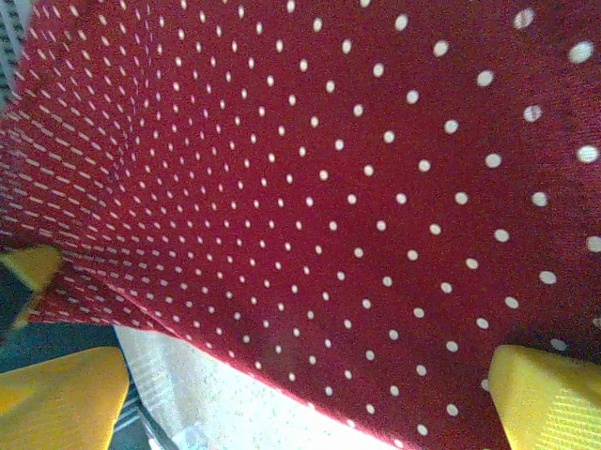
how about the red skirt near 310,170, up or down from the tool axis in the gripper cam?
=> Up
How far in the gripper's pointing direction does the red skirt near 310,170 lie beyond the fingertips? Answer in cm.
=> 5.4 cm
